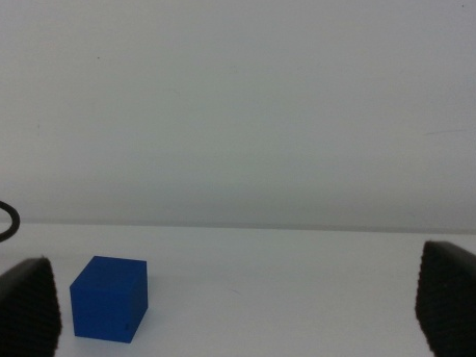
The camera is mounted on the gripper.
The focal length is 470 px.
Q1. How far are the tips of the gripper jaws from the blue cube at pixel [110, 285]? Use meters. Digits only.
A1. 0.31

